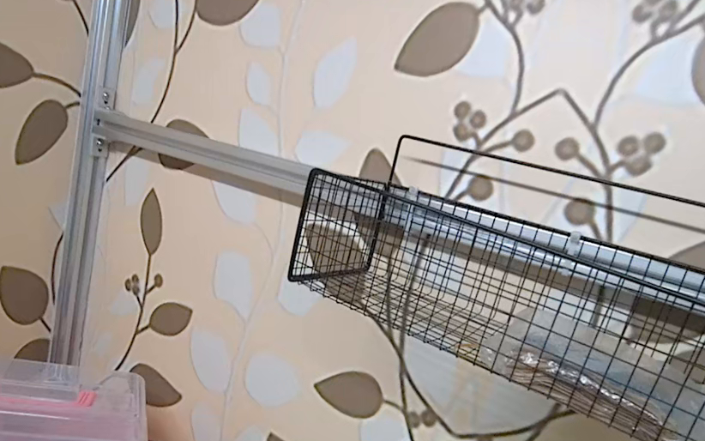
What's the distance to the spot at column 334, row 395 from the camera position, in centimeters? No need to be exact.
That's 65 centimeters.
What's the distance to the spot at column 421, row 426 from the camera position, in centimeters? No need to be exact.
That's 60 centimeters.
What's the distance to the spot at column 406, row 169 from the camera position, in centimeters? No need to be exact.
That's 63 centimeters.
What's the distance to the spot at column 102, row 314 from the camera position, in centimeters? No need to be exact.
That's 85 centimeters.
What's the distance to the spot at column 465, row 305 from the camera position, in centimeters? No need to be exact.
That's 57 centimeters.
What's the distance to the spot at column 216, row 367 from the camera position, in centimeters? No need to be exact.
That's 74 centimeters.
